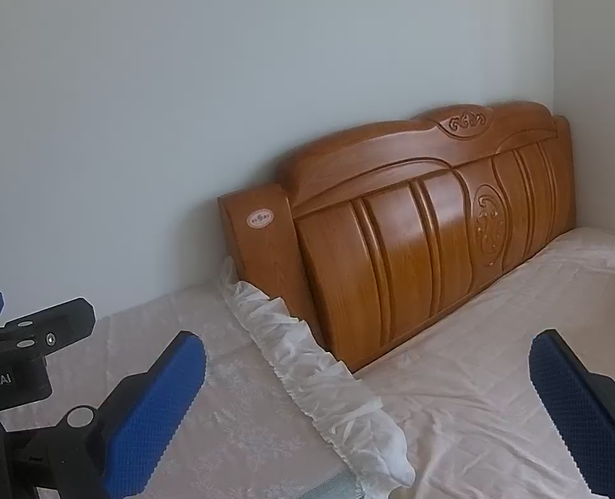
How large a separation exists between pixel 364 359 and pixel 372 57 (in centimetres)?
80.2

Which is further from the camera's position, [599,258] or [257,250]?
[599,258]

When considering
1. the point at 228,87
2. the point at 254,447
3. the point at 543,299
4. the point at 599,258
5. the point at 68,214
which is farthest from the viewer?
the point at 599,258

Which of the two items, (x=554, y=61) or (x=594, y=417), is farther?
(x=554, y=61)

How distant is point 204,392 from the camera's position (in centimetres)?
58.1

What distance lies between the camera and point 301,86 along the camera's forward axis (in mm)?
882

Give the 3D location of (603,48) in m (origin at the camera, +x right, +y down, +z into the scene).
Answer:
(1.207, -0.838, 1.135)

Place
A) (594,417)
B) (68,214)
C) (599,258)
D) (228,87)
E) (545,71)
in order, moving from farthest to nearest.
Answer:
1. (545,71)
2. (599,258)
3. (228,87)
4. (68,214)
5. (594,417)

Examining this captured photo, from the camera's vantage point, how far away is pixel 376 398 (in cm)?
50.3

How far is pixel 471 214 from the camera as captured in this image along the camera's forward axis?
109.8 cm

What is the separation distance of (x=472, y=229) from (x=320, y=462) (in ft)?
2.876

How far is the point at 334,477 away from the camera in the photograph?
42.7 cm

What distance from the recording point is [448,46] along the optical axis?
105.0 centimetres

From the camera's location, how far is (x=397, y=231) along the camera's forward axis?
3.194ft

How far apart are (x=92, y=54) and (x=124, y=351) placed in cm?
58.2

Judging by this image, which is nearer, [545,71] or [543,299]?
[543,299]

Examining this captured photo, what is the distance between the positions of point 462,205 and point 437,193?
0.333 feet

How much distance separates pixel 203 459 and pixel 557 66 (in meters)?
1.881

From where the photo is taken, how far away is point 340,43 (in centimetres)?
88.5

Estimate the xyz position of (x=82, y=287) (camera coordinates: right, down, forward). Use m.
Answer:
(-0.506, 0.090, 0.775)

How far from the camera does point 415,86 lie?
1039 mm

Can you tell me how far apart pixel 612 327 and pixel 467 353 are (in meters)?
0.489

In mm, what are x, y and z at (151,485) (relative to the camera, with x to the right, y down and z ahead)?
(-217, 310, 424)
